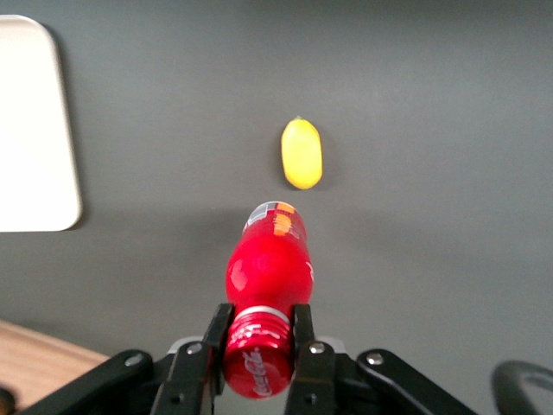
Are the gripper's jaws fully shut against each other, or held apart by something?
Held apart by something
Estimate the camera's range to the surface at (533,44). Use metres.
0.407
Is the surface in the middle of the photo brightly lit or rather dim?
Rather dim
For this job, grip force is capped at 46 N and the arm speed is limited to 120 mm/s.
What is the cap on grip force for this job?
The grip force is capped at 46 N.
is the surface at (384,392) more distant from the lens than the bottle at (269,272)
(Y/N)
N.
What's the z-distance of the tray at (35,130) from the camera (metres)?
0.428
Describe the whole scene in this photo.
A black gripper holds a red bottle above or against a plain grey surface, with a small yellow lemon-like object just beyond it. Part of a white, round-cornered object shows at the upper left, and a light wood-coloured area is at the lower left. A black curved object is partly visible at the lower right.
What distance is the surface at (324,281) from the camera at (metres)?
0.471
